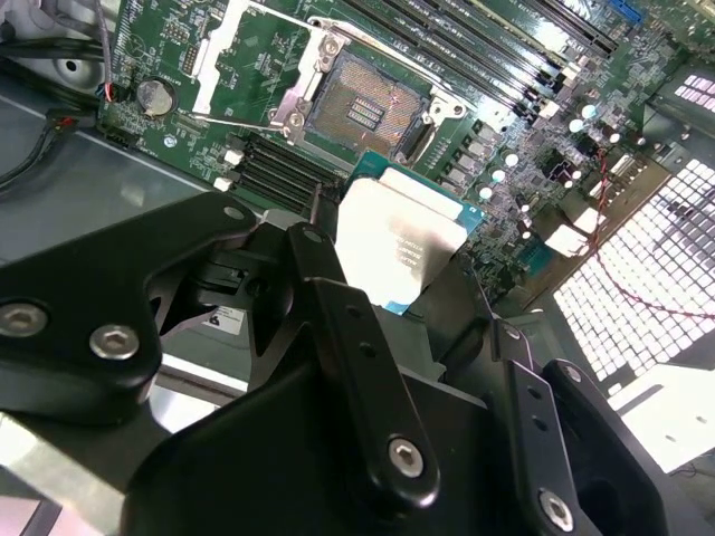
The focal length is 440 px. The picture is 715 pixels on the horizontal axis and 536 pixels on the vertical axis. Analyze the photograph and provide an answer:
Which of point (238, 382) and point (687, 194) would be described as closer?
point (238, 382)

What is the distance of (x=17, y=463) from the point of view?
5.9 centimetres

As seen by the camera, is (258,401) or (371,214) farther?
(371,214)

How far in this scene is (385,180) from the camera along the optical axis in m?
0.14

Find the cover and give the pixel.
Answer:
(218, 57)

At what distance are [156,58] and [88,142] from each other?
0.222 feet

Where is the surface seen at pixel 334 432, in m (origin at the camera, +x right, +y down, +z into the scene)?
(-0.003, 0.027, 0.070)

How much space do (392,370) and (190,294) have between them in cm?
5.2

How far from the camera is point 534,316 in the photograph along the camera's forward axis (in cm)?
29.3

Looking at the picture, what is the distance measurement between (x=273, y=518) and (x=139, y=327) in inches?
1.34

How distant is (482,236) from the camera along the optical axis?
0.32 m

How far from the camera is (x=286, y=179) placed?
0.949 ft

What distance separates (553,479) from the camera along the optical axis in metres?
0.07

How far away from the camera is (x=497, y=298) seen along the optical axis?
0.34 meters

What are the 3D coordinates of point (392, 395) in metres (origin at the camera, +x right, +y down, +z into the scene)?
(0.006, 0.022, 0.073)

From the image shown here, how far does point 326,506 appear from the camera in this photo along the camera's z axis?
6.0 centimetres

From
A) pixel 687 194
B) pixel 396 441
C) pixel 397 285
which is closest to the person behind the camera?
pixel 396 441

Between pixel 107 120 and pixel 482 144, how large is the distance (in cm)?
23.1
